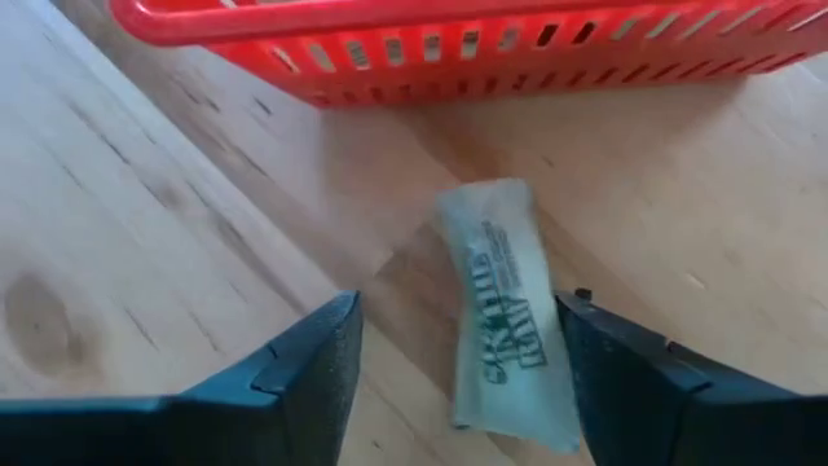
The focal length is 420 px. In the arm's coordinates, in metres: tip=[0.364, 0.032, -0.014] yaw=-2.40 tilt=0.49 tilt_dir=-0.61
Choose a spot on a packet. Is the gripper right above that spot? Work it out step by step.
Packet: pixel (512, 381)
Where the gripper would land: (462, 305)
Gap right in the image ≈ 0.012 m
Gap up in the image ≈ -0.016 m
Image right, in the arm's axes = (cos(yaw), sin(yaw)) = (cos(-2.40), sin(-2.40)) = (-0.737, -0.675)
Image up, in the arm's axes = (-sin(yaw), cos(yaw)) = (0.675, -0.737)
Move = gap right × image right + gap up × image up = 0.012 × (-0.737, -0.675) + (-0.016) × (0.675, -0.737) = (-0.020, 0.004) m
New position = tip + move = (0.364, 0.032) + (-0.020, 0.004) = (0.344, 0.036) m
Length of the move = √((-0.020)² + 0.004²) = 0.02040 m
Lined up (within 0.02 m)? 0.02040 ≥ 0.02, so no
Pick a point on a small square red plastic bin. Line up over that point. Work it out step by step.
Small square red plastic bin: pixel (352, 52)
Where the gripper would land: (462, 305)
Gap right in the image ≈ -0.018 m
Gap up in the image ≈ 0.047 m
Image right, in the arm's axes = (cos(yaw), sin(yaw)) = (cos(-2.40), sin(-2.40)) = (-0.737, -0.675)
Image up, in the arm's axes = (-sin(yaw), cos(yaw)) = (0.675, -0.737)
Move = gap right × image right + gap up × image up = -0.018 × (-0.737, -0.675) + 0.047 × (0.675, -0.737) = (0.045, -0.022) m
New position = tip + move = (0.364, 0.032) + (0.045, -0.022) = (0.409, 0.010) m
Length of the move = √(0.045² + (-0.022)²) = 0.050 m
Lined up already (within 0.02 m)? 0.050 ≥ 0.02, so no
